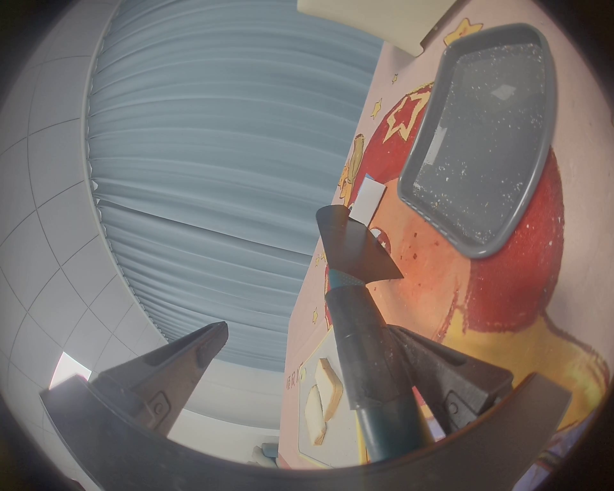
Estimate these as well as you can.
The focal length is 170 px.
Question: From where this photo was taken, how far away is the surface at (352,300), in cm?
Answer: It's roughly 9.5 centimetres from the lens.

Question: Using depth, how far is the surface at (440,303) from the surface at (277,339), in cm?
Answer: About 222.4 centimetres, straight-line.

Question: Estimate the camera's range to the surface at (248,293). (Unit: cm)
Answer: The camera is 143.6 centimetres from the surface at (248,293).

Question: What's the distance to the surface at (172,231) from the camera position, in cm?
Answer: Approximately 105.8 centimetres.

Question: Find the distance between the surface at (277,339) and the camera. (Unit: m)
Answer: I'd say 1.925 metres.

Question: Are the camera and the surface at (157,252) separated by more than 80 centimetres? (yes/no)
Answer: yes

